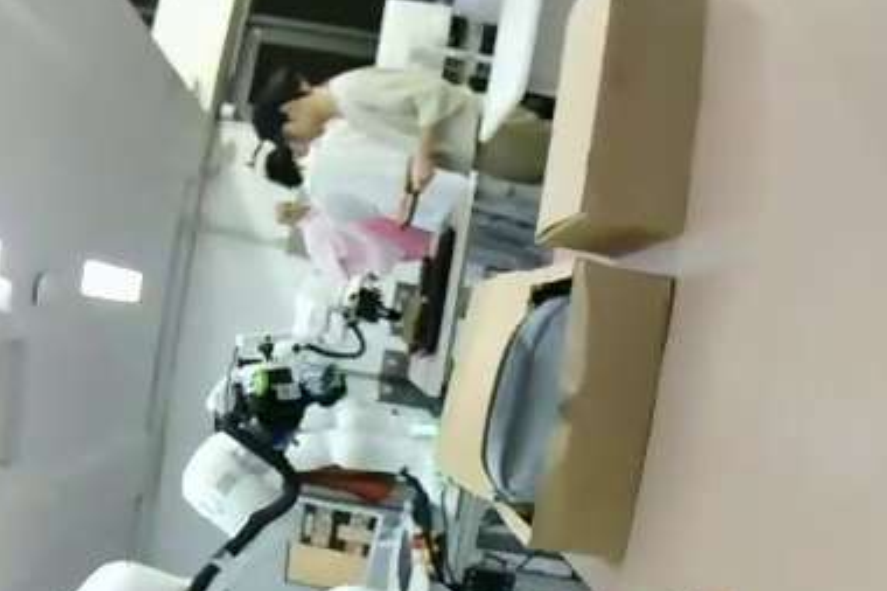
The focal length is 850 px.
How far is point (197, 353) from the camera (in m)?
5.961
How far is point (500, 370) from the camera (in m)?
0.788
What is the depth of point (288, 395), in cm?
110.8
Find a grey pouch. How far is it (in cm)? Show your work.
Location: (528, 386)
Edges: (501, 498), (551, 298)
Span in pixels = sqrt((551 - 501)^2 + (498 - 298)^2) = 206 px
True span ≈ 19.0 cm
Depth = focal length * true span / span in pixels = 850 * 19.0 / 206 = 78.4 cm
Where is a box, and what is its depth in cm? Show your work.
Location: (580, 515)
Edges: (522, 541), (579, 259)
Span in pixels = sqrt((579 - 522)^2 + (541 - 259)^2) = 288 px
True span ≈ 24.8 cm
Depth = focal length * true span / span in pixels = 850 * 24.8 / 288 = 73.2 cm
